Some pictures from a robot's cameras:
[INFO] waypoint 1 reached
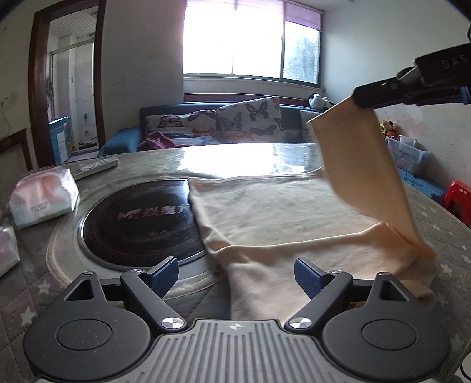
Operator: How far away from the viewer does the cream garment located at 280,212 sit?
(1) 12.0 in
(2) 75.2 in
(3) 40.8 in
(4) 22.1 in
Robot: 1
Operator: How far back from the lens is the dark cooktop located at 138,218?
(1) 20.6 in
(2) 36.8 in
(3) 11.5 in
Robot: 3
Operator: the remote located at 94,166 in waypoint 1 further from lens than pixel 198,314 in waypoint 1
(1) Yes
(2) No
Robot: 1
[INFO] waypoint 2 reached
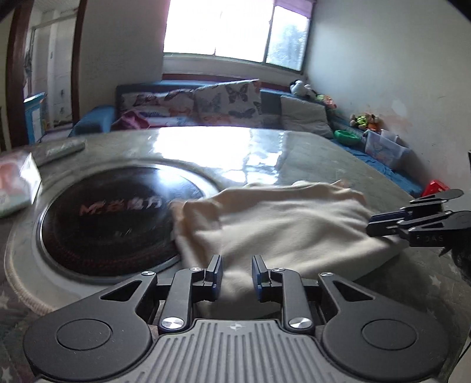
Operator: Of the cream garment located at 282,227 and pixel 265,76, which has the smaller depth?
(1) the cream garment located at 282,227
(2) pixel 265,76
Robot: 1
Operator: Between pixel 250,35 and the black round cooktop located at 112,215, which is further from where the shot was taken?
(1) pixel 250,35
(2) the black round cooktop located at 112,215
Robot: 1
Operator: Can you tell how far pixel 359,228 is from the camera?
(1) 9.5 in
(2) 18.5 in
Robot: 1
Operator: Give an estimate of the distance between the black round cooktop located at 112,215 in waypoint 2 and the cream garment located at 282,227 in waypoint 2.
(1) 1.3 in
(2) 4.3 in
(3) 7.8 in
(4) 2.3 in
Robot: 3
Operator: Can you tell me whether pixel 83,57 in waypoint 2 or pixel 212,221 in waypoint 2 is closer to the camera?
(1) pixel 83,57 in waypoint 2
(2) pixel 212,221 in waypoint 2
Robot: 2
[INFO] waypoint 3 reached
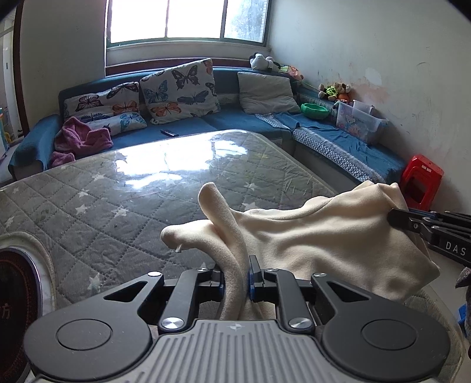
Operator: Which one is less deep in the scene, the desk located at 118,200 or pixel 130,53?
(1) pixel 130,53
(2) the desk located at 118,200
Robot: 2
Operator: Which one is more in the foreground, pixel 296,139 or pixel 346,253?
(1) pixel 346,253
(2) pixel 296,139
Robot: 1
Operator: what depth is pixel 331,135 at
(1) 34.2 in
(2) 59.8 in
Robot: 2
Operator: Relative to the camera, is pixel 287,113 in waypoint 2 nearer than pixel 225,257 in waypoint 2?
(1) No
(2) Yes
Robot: 1
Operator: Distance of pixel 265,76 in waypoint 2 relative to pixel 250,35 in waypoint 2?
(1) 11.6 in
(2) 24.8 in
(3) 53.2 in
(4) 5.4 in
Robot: 2
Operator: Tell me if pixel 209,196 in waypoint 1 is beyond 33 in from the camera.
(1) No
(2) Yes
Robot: 1
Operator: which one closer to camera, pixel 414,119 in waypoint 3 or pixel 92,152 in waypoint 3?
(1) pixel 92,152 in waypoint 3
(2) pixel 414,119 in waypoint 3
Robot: 1
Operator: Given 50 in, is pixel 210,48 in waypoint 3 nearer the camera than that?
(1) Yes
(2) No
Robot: 2
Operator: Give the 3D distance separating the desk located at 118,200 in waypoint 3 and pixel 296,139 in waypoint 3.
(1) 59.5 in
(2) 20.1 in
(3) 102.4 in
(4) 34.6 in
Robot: 1
